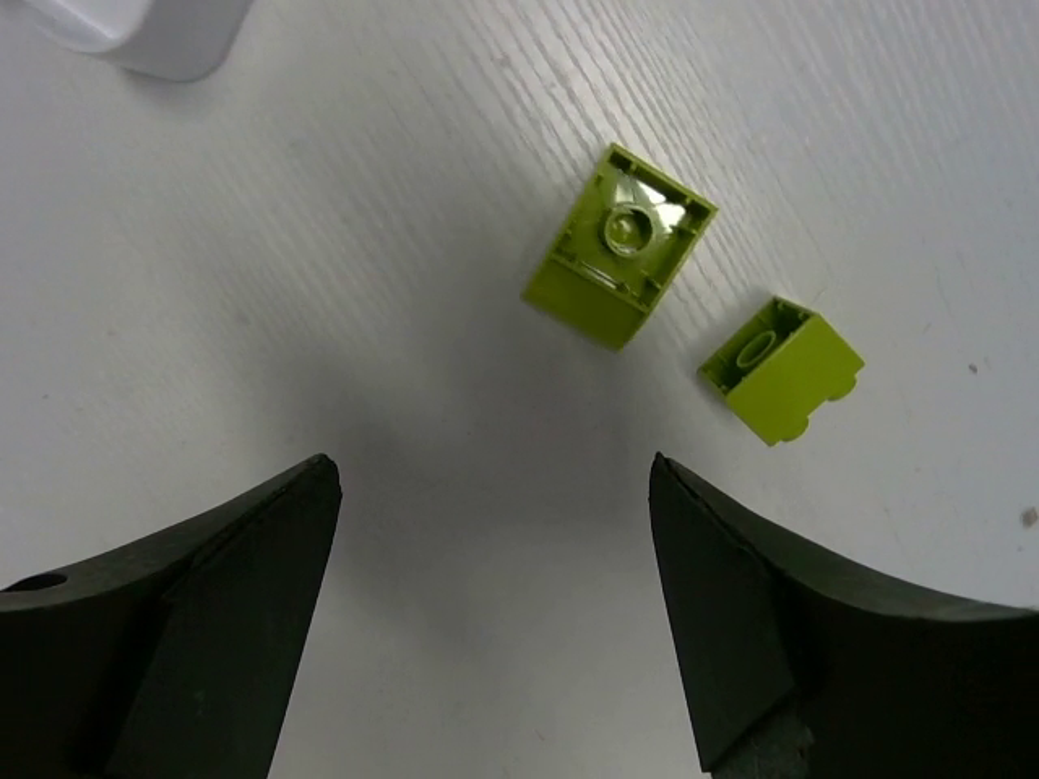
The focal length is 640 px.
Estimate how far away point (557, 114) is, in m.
0.174
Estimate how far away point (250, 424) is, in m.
0.207
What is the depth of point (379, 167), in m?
0.181
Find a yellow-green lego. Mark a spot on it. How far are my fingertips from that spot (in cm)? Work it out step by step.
Where the fingertips would meet: at (493, 469), depth ≈ 14.9 cm
Yellow-green lego: at (788, 364), depth ≈ 16.0 cm
Forward = object depth - fingertip depth = 16.0 - 14.9 = 1.1 cm
Right of the fingertips ≈ 7.4 cm
Down from the fingertips ≈ -2.5 cm
Total distance = √(forward² + right² + down²) = √(1.1² + 7.4² + (-2.5)²) = 7.9 cm
